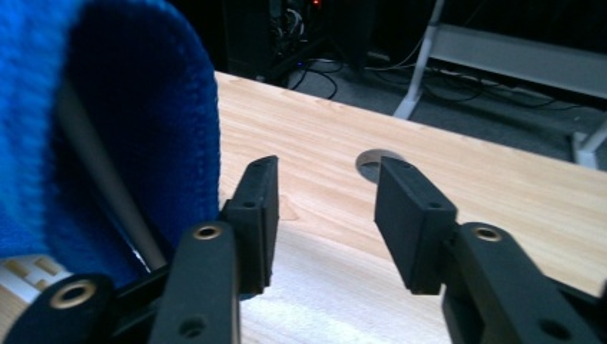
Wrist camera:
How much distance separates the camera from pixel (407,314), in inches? Roughly 7.5 in
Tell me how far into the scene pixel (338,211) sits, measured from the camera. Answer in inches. Roughly 9.8 in
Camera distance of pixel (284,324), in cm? Roughly 18.6 cm
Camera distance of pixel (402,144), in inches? Roughly 12.3 in
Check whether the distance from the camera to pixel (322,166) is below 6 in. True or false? False
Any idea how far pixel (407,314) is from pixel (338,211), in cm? Roughly 8.8 cm
